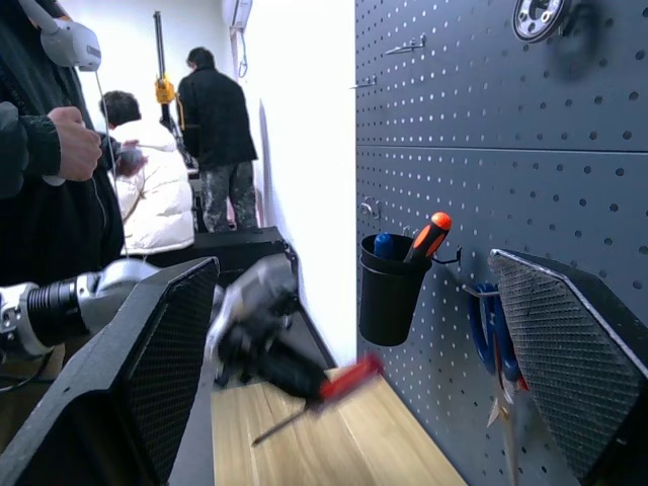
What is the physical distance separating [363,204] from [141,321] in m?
0.62

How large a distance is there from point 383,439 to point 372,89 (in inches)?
20.52

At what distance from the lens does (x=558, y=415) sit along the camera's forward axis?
7.9 cm

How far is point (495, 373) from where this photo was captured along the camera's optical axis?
34.9cm

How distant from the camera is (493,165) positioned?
0.38m

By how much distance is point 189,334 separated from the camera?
8.2 cm

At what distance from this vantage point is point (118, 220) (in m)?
0.91

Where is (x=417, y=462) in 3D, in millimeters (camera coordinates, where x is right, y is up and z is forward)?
(128, -282, 507)

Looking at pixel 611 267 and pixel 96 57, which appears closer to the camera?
pixel 611 267

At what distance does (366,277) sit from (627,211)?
24.8 cm

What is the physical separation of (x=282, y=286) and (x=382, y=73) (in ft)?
1.32

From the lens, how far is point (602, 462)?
0.220 ft

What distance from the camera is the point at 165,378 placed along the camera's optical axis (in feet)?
0.23

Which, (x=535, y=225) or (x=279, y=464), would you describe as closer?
(x=535, y=225)

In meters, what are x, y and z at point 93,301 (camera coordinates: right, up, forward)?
(-0.195, -0.052, 0.347)

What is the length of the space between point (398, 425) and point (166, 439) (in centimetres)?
57.8

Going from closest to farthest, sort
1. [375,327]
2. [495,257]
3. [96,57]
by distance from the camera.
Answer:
[495,257] < [375,327] < [96,57]

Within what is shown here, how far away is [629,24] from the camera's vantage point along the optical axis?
0.811 ft

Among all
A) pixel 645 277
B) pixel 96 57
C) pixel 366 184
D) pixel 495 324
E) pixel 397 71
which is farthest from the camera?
pixel 96 57

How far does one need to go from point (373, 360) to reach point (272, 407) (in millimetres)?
339

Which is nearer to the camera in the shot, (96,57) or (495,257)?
(495,257)

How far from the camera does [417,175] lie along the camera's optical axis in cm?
51.5

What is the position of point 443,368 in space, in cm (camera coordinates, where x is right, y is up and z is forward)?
(16.3, -16.3, 51.2)
